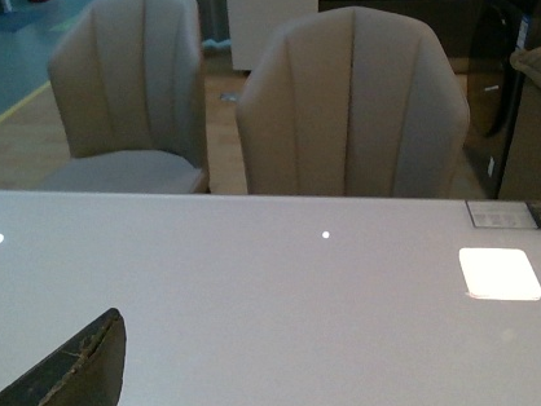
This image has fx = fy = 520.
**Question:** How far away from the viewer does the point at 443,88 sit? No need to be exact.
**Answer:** 95cm.

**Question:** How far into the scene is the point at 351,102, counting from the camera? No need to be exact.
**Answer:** 103cm.

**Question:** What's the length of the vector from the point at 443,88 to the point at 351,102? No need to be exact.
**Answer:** 18cm.

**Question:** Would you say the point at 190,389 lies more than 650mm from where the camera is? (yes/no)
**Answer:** No.

